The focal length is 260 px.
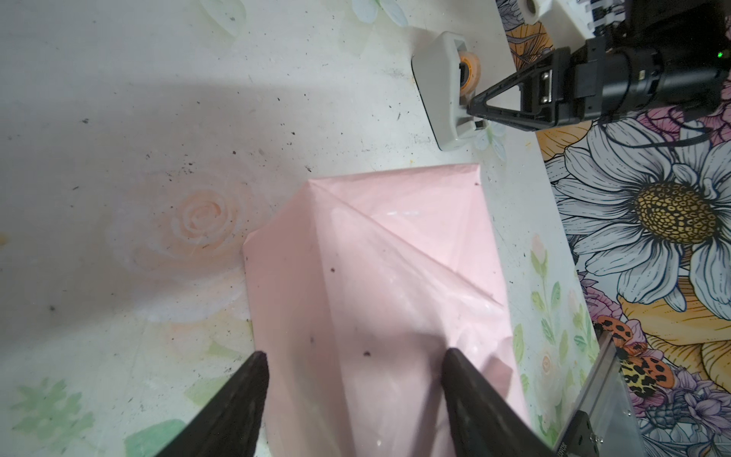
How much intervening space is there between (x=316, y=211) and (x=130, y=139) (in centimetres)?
15.8

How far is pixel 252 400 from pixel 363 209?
67 millimetres

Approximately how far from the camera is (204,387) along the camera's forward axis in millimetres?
158

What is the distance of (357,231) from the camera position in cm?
8.1

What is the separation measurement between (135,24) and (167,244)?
0.461 feet

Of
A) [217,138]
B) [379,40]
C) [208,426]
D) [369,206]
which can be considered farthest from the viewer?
[379,40]

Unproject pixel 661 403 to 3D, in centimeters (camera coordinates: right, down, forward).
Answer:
(58.3, 32.8, 49.1)

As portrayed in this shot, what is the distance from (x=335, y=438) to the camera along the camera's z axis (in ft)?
0.259

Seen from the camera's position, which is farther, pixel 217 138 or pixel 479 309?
pixel 217 138

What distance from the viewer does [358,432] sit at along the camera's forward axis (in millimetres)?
73

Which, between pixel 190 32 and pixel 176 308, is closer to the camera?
pixel 176 308

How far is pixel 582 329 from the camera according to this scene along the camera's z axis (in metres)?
0.457

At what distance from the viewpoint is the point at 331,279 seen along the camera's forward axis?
7.7 centimetres

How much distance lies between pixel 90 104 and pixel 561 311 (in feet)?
1.985

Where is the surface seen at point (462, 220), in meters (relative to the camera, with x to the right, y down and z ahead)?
(0.042, 0.000, 0.103)

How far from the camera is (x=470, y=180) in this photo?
0.351 ft

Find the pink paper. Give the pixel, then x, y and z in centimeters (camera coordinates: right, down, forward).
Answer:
[395, 258], at (1.3, 1.2, 8.5)

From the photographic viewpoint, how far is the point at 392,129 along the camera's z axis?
11.20 inches
